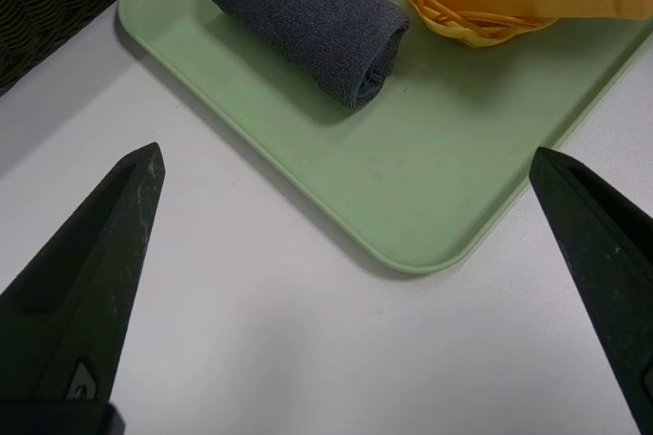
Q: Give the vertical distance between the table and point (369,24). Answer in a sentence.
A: Relative to the table, the height of point (369,24) is 5.1 centimeters.
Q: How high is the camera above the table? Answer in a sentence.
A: The camera is 26.0 centimeters above the table.
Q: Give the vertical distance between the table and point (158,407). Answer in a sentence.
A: Relative to the table, the height of point (158,407) is 0.0 centimeters.
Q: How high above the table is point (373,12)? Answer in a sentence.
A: Point (373,12) is 5.1 centimeters above the table.
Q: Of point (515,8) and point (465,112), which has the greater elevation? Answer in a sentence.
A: The one that's higher is point (515,8).
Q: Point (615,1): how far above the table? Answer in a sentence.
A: Measured up from the table, point (615,1) is at 8.2 centimeters.
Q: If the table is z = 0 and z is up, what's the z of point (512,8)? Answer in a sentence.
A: Point (512,8) is 5.8 centimeters above the table.
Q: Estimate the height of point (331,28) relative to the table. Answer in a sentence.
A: Point (331,28) is 4.8 centimeters above the table.
